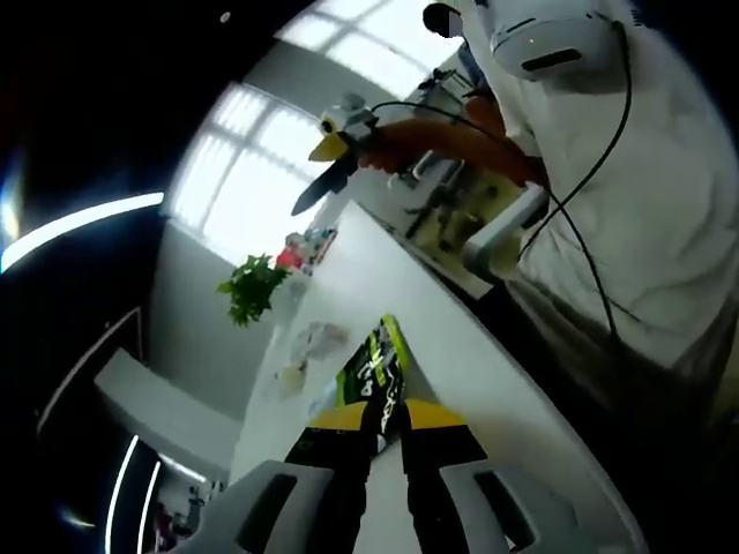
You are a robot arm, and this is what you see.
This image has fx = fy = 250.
the depth at the spot at pixel (173, 281)? A rough figure will do. Reply in plain English.

2.1 meters.

Which lies at a shorter distance from the camera: the spot at pixel (471, 283) or the spot at pixel (446, 252)? Reply in plain English.

The closer one is the spot at pixel (471, 283).

I wonder if the spot at pixel (193, 420) is further away from the camera than the spot at pixel (230, 289).

Yes.

distance from camera to the spot at pixel (411, 324)? A rough figure will do. Reply in plain English.

0.2 meters or so.

does the spot at pixel (253, 146) sit further than 4.2 meters away from the lens

No.

